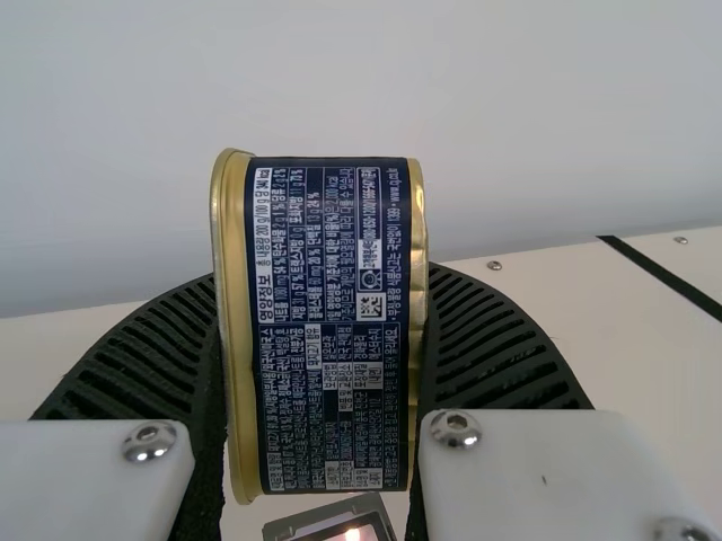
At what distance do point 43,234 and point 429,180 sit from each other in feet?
1.116

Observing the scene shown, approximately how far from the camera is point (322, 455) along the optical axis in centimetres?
10.6

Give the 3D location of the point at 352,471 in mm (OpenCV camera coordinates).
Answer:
(-2, 51, 107)

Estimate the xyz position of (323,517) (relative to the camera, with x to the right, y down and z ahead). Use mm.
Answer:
(-20, 130, 224)

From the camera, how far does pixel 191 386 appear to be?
0.277 feet

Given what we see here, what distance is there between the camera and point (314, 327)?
9.9 centimetres

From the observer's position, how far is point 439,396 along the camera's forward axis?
0.082 metres

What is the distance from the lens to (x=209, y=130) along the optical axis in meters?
0.352

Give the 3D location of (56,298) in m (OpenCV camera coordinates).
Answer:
(-0.265, 0.030, 0.379)

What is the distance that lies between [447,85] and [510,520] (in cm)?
39.5

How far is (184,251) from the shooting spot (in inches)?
15.53

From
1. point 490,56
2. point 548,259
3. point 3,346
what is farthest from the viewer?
point 548,259

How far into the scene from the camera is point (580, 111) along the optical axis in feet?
1.476

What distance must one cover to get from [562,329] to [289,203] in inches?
12.91

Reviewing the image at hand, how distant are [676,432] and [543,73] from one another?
12.60 inches

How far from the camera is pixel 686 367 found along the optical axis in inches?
13.15

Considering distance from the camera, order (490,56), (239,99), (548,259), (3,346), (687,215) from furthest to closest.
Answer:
(687,215)
(548,259)
(490,56)
(239,99)
(3,346)

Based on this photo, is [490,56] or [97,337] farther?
[490,56]

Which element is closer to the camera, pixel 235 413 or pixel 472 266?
pixel 235 413

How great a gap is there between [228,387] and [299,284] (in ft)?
0.094

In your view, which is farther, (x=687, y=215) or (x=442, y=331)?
(x=687, y=215)

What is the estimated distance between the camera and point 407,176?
0.097 metres

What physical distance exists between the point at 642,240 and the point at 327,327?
51.0 centimetres
